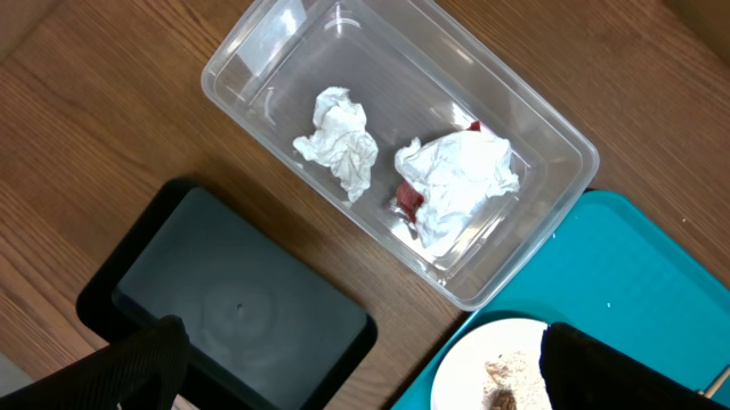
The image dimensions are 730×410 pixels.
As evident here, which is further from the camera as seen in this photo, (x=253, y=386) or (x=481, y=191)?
(x=253, y=386)

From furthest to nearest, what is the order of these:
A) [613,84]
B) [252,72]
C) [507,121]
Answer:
[613,84], [507,121], [252,72]

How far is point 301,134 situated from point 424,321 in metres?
0.254

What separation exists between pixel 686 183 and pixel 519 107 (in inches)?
10.20

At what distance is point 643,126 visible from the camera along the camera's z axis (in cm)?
43.0

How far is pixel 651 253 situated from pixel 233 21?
549mm

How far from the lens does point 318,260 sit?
419 millimetres

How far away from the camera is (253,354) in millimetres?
415

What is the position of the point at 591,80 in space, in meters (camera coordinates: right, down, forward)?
(0.261, -0.147, 0.426)

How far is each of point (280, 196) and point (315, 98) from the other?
0.116m

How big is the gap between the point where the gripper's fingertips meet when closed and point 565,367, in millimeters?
48

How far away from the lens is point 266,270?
413 mm

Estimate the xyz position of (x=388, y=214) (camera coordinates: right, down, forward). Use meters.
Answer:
(0.025, 0.009, 0.419)

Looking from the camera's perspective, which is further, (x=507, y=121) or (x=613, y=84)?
(x=613, y=84)

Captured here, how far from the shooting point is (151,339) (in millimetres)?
80

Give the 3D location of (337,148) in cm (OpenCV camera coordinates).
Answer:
(-3.1, -6.1, 39.1)

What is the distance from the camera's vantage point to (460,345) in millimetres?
412

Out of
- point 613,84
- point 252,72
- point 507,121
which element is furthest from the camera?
point 613,84

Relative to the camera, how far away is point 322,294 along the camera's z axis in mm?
417

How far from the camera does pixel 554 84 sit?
0.425 m

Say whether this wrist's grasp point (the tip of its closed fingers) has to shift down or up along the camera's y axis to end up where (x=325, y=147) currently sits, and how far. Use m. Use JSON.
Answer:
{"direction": "up", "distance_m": 0.096}

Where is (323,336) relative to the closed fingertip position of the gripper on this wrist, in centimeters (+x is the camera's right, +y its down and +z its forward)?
(-4.8, 11.3, 32.1)

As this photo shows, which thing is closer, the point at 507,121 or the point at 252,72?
the point at 252,72

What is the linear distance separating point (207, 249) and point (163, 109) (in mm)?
163

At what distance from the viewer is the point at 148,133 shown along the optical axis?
40.7 cm

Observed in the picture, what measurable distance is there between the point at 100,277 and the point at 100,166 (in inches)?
4.77

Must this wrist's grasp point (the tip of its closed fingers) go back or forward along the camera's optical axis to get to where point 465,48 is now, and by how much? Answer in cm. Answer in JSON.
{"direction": "forward", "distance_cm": 22.4}
